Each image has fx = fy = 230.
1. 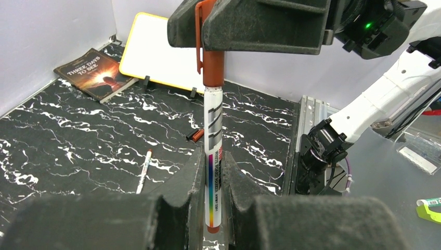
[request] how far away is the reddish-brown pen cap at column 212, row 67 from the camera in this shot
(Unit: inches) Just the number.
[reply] 4
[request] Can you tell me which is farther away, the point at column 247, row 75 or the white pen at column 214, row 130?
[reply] point at column 247, row 75
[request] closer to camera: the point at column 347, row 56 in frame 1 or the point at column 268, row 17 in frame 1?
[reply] point at column 268, row 17 in frame 1
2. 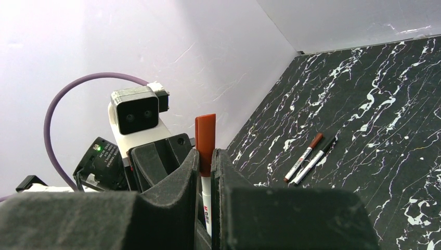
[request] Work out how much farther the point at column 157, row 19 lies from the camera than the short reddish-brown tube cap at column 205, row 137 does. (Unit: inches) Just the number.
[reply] 22
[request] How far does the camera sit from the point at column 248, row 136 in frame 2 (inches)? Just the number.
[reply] 31
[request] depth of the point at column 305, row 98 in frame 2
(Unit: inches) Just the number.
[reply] 26
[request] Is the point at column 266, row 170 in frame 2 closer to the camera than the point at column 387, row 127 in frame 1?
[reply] yep
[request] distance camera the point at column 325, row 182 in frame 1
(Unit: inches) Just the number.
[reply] 22
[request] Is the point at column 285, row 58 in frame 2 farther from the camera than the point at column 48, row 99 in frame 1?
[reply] yep
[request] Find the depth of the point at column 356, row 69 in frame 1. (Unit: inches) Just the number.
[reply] 26
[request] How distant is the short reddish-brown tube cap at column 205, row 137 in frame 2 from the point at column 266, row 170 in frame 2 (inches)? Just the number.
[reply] 19
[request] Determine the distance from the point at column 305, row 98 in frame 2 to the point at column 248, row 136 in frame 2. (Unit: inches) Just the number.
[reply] 9
